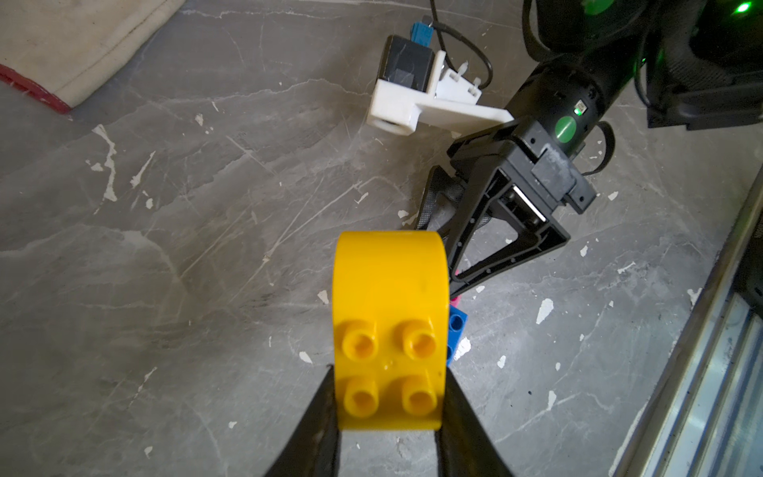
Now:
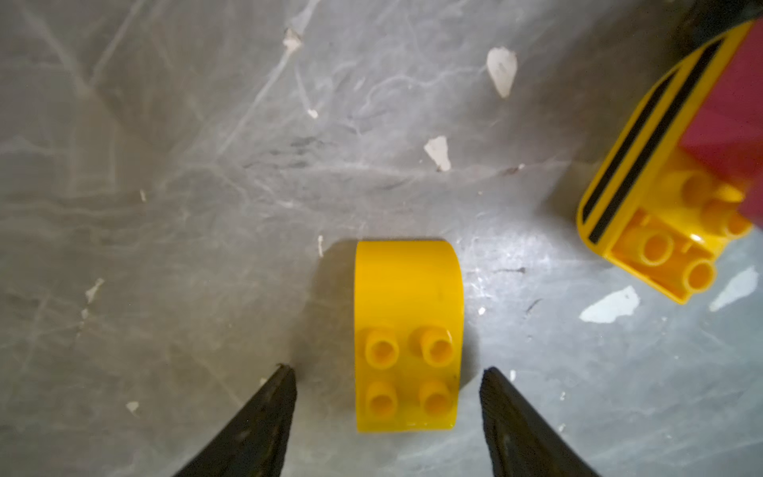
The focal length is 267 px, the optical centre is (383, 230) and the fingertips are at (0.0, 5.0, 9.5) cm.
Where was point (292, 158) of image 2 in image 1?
[261, 302]
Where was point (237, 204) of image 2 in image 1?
[233, 324]
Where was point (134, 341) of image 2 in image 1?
[162, 403]
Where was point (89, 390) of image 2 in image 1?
[125, 440]
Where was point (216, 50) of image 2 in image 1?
[236, 262]
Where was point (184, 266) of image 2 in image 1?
[201, 357]
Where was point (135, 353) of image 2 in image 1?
[161, 411]
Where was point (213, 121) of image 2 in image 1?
[229, 289]
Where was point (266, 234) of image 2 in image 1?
[244, 337]
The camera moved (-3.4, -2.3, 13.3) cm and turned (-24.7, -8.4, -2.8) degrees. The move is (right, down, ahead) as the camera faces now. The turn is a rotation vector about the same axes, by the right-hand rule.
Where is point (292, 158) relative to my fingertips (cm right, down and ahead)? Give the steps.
Match in image 1: (261, 302)
Lens distortion: small, but non-square pixels can throw off triangulation
Depth ~ 8.5 cm
Right of the camera ~ -2.9 cm
Down from the camera ~ -2.1 cm
From the fingertips = (right, down, depth) - fingertips = (-2.9, -2.1, 8.5) - (0.0, 5.0, 9.5) = (-2.9, -7.1, -1.0) cm
Between the fingers? no
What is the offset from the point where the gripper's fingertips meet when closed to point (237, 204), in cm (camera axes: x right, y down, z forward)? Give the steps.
Match in image 1: (233, 324)
Lens distortion: small
Corrected for the turn = (233, 324) rotated by (24.7, 8.4, 2.8) degrees = (285, 197)
Shift in x = 285 - 237 = 48 px
Pixels from centre = 285 - 383 = -98 px
Depth = (focal length * move right - pixels from centre * move ahead) / shift = (267 * (-3.4) - (-98) * 13.3) / 48 = (-907.8 - (-1303.4)) / 48 = 395.6 / 48 = 8.2 cm
Right of the camera = (x - centre x) * depth / focal length = (237 - 383) * 8.2 / 267 = -4.5 cm
Down from the camera = (y - centre y) * depth / focal length = (204 - 230) * 8.2 / 267 = -0.8 cm
From the fingertips = (right, down, depth) - fingertips = (-4.5, -0.8, 8.2) - (0.0, 5.0, 9.5) = (-4.5, -5.8, -1.3) cm
Between the fingers? no
